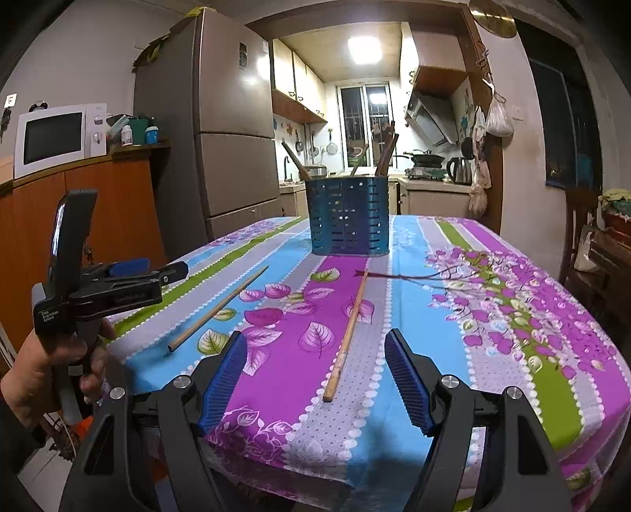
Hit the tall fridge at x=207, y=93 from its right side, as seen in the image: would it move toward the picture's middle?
no
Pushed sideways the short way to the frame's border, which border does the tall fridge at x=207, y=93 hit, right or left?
left
